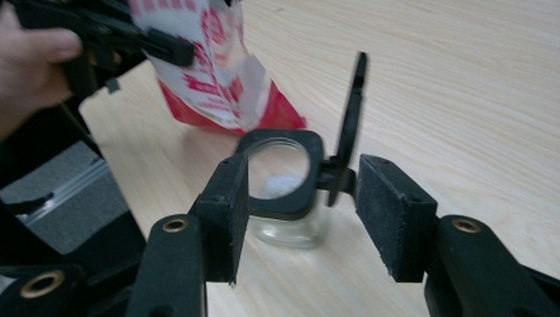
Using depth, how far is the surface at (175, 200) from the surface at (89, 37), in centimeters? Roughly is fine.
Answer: roughly 18 centimeters
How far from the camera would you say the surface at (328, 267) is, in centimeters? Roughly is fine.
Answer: roughly 25 centimeters
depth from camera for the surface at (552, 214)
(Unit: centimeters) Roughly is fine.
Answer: roughly 23 centimeters
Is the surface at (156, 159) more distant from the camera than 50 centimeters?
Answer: no
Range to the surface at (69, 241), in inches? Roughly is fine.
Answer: roughly 44 inches
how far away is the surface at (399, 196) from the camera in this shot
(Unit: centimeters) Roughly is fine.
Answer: roughly 8 centimeters
